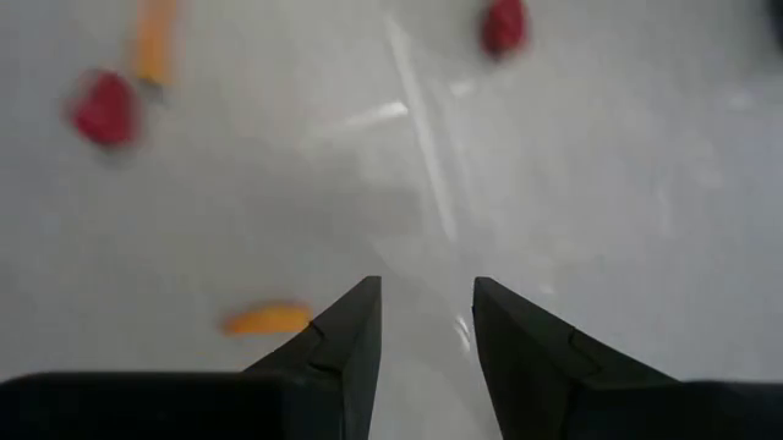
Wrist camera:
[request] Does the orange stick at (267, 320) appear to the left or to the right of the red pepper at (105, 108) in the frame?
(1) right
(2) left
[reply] (1) right
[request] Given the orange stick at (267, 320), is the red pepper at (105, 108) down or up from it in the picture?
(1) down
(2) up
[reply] (2) up
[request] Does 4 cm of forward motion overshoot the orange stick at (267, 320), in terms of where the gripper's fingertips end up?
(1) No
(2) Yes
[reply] (1) No
